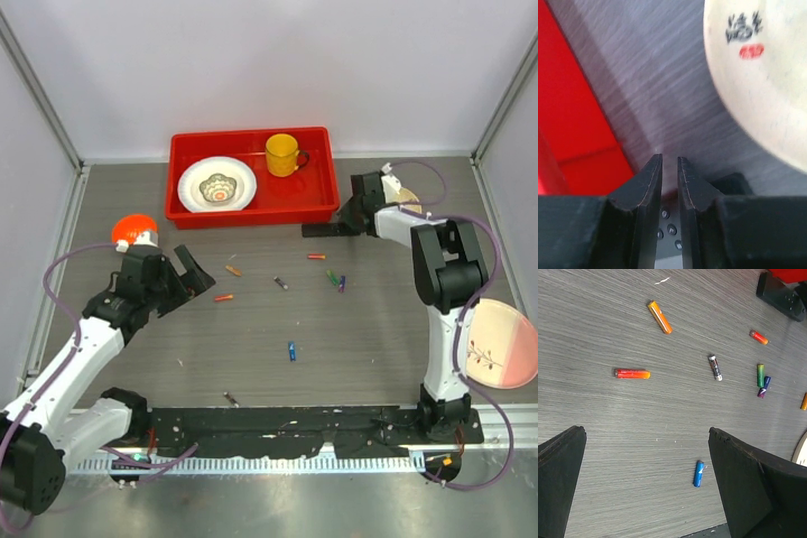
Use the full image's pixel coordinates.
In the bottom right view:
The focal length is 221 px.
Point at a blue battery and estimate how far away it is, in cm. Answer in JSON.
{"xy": [698, 473], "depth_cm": 35.9}
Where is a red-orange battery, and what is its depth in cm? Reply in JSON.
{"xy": [632, 373], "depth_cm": 25.6}
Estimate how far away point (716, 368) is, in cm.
33.5
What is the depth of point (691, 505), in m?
0.38
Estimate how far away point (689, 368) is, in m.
0.31
